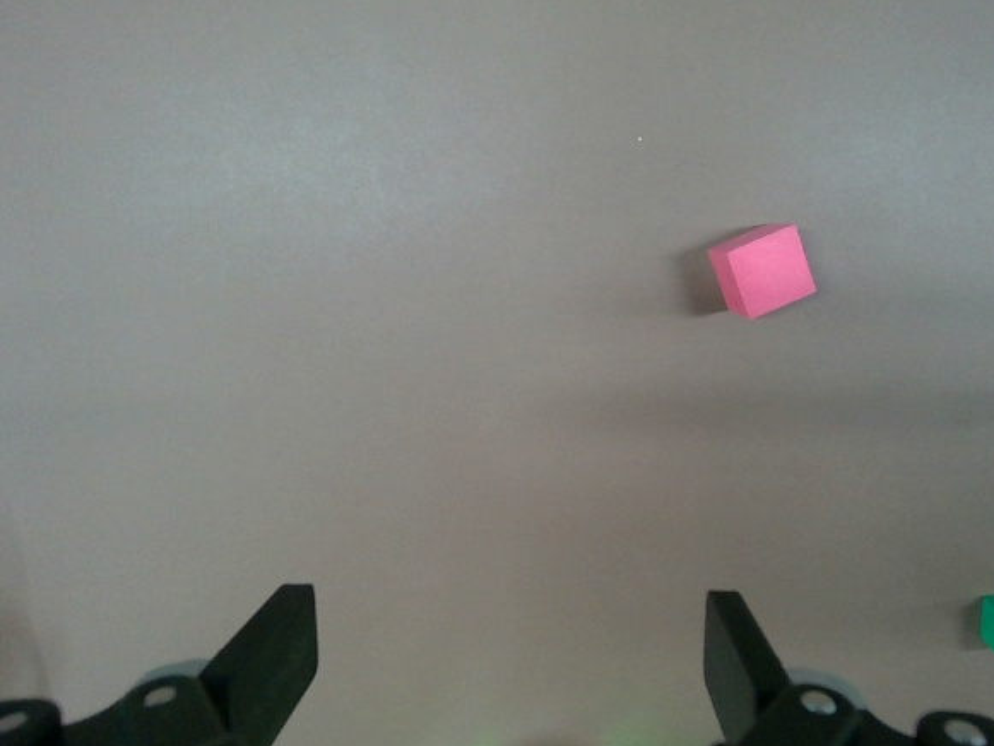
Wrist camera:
(1) Are my finger tips less than 0.3 metres off from the red cube at (765, 269)? Write 1 for yes and 0 for no.
Solution: 0
